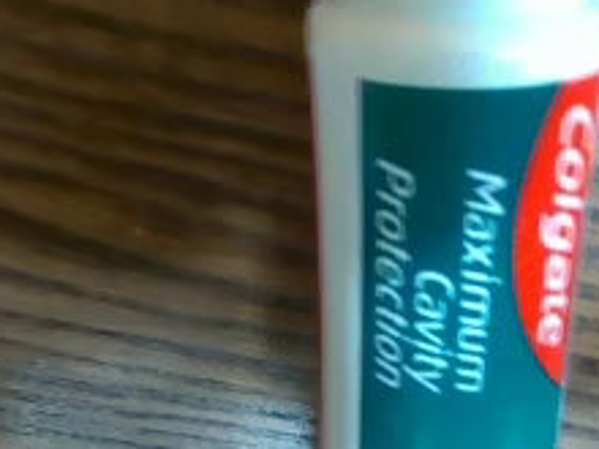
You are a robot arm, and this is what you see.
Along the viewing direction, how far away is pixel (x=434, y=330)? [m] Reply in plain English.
Approximately 0.063m.
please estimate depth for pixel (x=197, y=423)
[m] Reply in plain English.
Estimated at 0.090m.
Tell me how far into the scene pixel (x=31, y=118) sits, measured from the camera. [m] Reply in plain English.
Close to 0.078m.
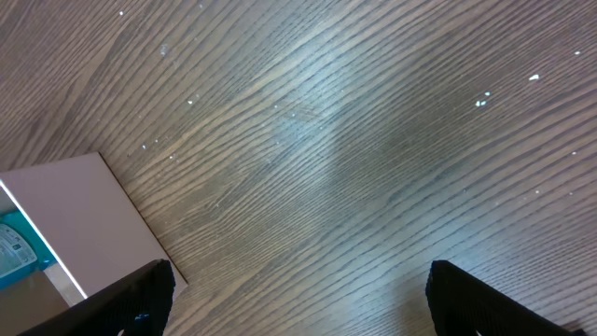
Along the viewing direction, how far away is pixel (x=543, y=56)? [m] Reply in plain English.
Approximately 0.237m.
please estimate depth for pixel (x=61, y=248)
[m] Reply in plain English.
Estimated at 0.254m.
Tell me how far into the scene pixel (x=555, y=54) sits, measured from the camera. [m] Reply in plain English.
Close to 0.235m.
